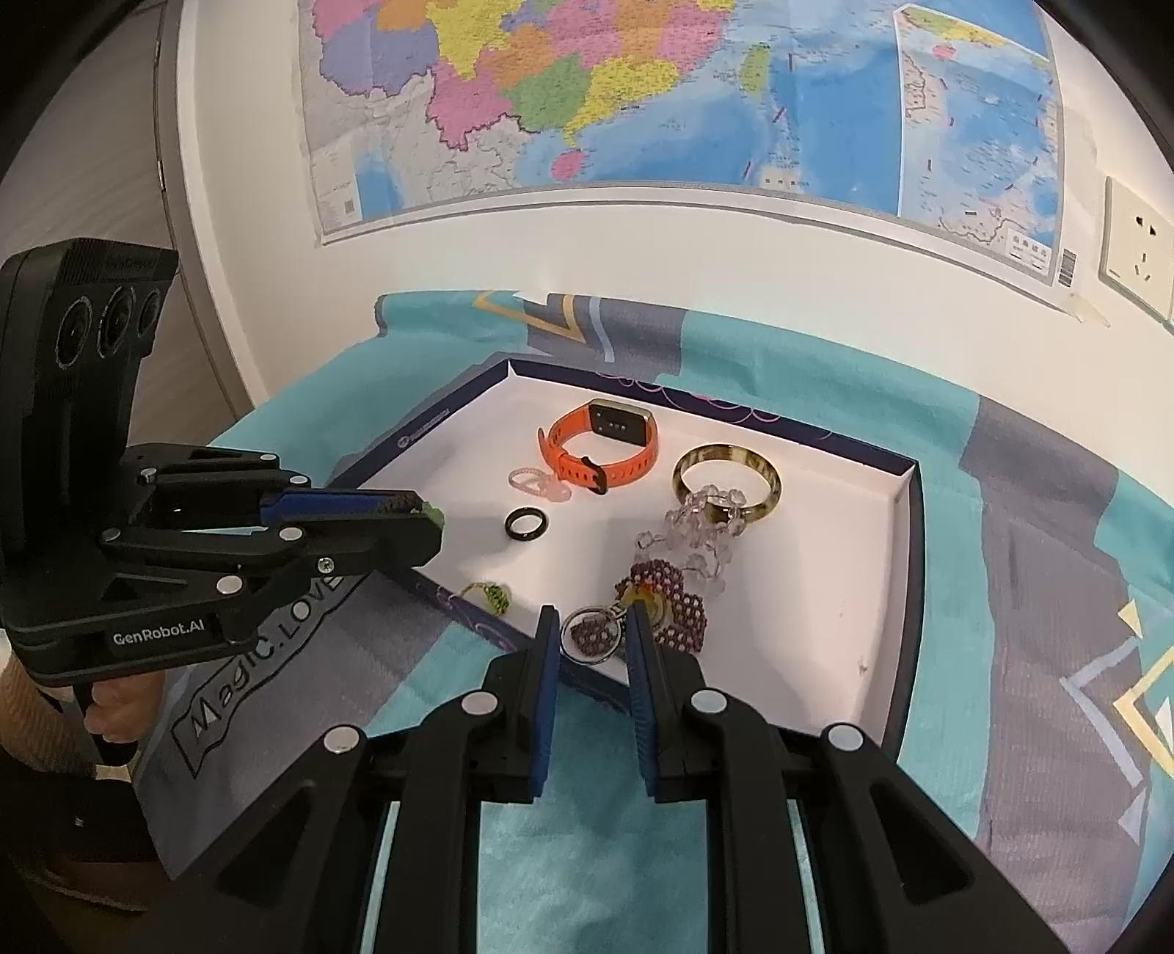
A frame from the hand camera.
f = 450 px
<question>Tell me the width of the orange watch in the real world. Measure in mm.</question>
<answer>68</answer>
